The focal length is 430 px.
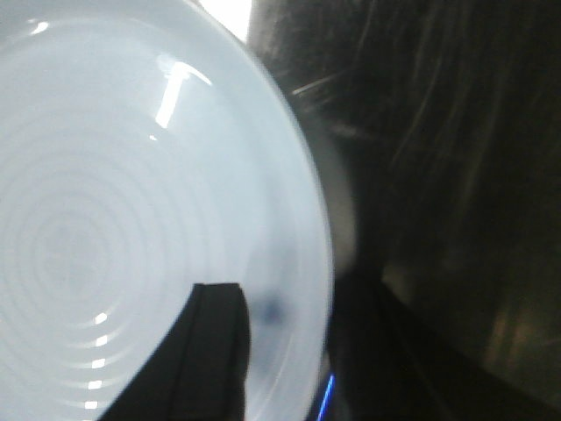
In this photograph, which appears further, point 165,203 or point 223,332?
point 165,203

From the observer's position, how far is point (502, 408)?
65 mm

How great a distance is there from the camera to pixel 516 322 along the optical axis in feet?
0.41

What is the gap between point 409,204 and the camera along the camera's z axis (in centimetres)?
13.2

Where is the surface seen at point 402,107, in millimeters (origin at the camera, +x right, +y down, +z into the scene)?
(36, -26, 131)

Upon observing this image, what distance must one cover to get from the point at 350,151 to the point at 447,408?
3.33 inches

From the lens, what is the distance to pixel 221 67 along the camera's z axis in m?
0.13

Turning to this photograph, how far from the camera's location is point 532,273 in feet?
0.40

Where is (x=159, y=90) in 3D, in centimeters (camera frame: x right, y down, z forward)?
(-4.0, -3.5, 14.6)

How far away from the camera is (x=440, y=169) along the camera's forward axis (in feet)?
0.42

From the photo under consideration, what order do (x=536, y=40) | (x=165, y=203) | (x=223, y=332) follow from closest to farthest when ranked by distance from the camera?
(x=223, y=332) < (x=536, y=40) < (x=165, y=203)

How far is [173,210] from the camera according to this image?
14.7 cm

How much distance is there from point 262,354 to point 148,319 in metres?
0.04

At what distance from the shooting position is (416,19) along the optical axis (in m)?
0.13

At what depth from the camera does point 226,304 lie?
0.10 m

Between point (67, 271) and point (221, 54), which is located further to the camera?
point (67, 271)

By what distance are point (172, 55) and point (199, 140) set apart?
28 millimetres

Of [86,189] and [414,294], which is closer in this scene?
[414,294]

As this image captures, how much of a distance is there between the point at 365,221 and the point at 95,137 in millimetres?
97

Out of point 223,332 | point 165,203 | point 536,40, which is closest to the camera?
point 223,332

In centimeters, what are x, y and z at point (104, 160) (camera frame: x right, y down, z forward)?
(-6.1, -1.2, 15.3)

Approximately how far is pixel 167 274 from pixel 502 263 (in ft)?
0.34

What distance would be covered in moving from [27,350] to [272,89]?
0.13m
